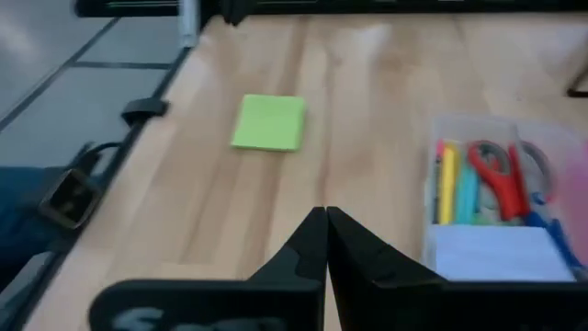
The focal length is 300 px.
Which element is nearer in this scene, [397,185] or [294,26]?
[397,185]

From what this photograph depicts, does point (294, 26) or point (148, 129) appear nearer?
point (148, 129)

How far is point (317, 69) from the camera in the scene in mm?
428

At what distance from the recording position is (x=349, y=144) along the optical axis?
336 mm

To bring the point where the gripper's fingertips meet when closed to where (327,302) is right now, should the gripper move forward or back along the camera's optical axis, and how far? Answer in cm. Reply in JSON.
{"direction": "forward", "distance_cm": 12.6}

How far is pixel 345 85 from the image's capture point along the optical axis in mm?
400

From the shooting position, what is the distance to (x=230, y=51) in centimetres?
47.5

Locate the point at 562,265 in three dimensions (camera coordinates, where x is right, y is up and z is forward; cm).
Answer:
(17.9, -6.6, 19.7)

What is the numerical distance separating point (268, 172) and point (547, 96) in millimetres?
354

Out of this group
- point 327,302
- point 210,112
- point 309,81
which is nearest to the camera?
point 327,302

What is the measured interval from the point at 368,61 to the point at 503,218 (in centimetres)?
27.8

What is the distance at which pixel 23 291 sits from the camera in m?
0.26

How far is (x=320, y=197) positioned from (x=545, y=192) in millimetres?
206

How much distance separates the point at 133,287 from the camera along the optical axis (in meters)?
0.04

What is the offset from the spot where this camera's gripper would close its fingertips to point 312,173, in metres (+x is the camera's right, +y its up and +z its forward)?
(0.008, 0.011, 0.206)

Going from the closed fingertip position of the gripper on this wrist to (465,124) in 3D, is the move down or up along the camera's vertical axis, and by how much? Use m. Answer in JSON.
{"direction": "up", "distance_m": 0.062}

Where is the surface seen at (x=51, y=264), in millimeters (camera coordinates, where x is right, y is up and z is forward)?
(-224, -90, 270)

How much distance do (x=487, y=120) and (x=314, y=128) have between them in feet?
0.60

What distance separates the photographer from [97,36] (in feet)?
7.60

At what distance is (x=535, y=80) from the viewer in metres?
0.38

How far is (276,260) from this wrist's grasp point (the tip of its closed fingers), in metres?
0.05

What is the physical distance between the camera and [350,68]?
16.71 inches

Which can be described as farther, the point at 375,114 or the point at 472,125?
the point at 375,114

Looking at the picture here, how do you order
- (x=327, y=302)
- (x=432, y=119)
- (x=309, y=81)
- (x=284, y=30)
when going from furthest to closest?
(x=284, y=30) → (x=309, y=81) → (x=432, y=119) → (x=327, y=302)

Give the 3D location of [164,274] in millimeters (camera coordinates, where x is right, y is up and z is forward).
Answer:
(-114, -95, 258)

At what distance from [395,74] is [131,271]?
38.8 cm

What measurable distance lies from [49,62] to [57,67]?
0.11 metres
